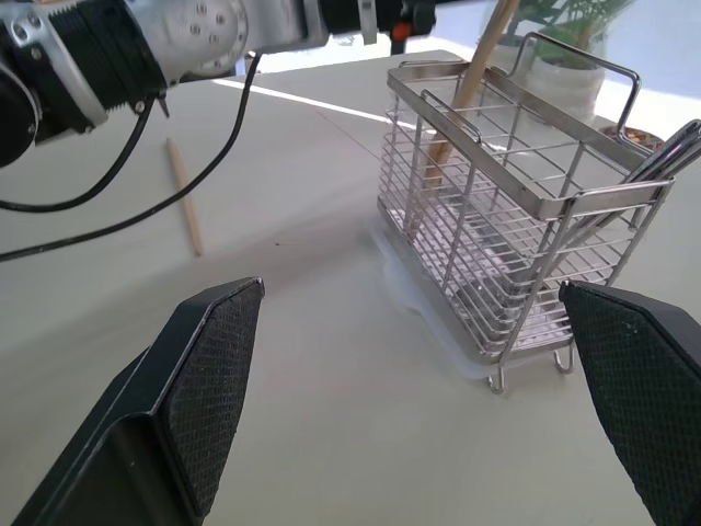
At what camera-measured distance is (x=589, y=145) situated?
26.1cm

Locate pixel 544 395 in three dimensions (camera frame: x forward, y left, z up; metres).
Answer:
(0.276, -0.129, -0.085)

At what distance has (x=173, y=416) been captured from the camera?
6.0 centimetres

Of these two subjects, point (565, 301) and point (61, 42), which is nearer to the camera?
point (565, 301)

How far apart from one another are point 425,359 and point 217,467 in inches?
9.43

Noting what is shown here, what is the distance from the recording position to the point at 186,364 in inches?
2.54

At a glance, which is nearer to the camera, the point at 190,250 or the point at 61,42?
the point at 61,42

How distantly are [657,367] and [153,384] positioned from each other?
0.078m

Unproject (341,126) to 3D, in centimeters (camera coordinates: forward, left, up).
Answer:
(58.4, 0.6, 18.6)

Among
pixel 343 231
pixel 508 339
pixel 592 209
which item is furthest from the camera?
pixel 343 231

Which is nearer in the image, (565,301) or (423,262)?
(565,301)

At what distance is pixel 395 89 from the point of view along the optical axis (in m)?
0.308

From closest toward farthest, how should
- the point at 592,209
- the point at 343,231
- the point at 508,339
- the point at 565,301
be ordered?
1. the point at 565,301
2. the point at 592,209
3. the point at 508,339
4. the point at 343,231

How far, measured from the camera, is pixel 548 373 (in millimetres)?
289

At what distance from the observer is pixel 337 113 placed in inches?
24.36

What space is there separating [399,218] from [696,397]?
13.68 inches

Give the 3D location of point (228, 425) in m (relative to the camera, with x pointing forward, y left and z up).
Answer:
(0.078, 0.021, -0.030)

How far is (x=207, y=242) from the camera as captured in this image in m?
0.392

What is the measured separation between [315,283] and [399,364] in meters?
0.101

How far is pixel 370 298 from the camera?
1.125 ft

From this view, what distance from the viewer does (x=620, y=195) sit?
0.712 feet

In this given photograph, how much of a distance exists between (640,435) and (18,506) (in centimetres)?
29.0
